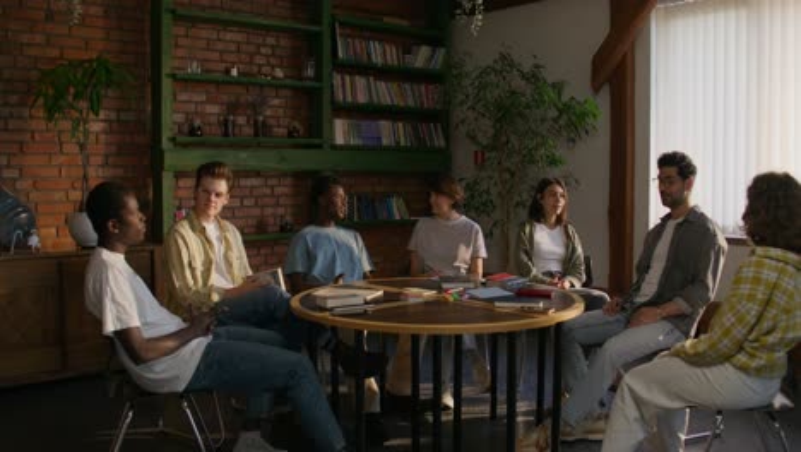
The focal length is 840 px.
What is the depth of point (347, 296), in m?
3.31
